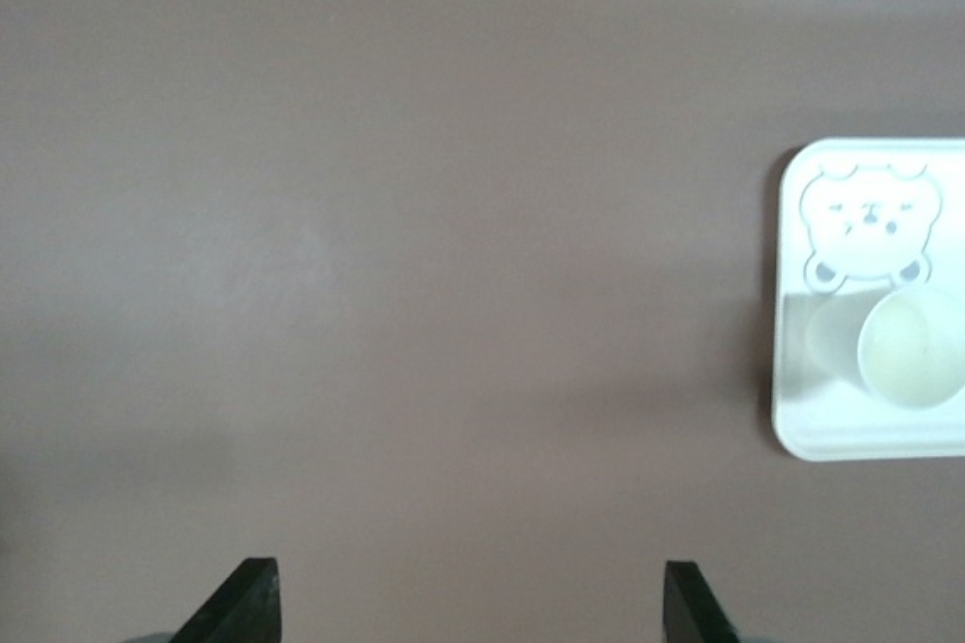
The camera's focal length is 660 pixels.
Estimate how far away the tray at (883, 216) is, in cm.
46.4
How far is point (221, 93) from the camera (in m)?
0.421
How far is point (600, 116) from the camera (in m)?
0.436
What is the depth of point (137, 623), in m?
0.459
